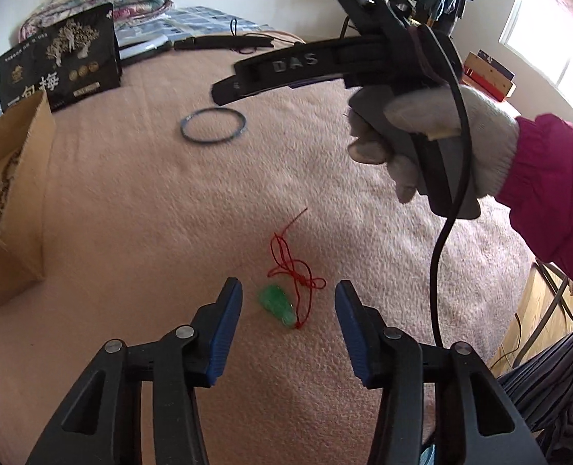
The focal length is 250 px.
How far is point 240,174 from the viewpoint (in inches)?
8.00

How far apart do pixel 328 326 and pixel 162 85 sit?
1.198ft

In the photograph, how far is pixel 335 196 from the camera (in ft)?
0.692

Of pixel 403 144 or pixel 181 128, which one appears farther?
pixel 181 128

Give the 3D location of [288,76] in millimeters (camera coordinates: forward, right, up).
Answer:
(107, 1, 78)

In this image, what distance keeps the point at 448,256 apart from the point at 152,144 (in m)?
0.305

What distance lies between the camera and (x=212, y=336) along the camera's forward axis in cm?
7.8

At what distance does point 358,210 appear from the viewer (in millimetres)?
207

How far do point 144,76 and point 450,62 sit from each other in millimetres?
414

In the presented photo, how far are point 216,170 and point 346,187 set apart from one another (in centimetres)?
11.7

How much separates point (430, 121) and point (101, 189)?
9.84 inches

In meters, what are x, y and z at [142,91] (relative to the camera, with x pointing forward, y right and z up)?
(0.267, -0.206, 0.199)

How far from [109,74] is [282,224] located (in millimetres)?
362

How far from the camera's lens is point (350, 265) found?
175 millimetres

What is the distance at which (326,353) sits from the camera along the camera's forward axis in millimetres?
140

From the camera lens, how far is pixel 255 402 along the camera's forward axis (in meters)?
0.116

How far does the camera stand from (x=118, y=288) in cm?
13.3

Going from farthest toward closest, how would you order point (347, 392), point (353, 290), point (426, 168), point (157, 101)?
point (157, 101), point (426, 168), point (347, 392), point (353, 290)

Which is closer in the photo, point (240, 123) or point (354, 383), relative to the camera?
point (354, 383)

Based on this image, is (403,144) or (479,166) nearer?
(479,166)

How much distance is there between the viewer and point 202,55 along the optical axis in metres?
0.362

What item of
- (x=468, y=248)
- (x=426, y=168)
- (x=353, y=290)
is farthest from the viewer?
(x=468, y=248)

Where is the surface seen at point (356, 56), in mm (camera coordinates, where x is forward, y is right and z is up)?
(98, 36, 88)
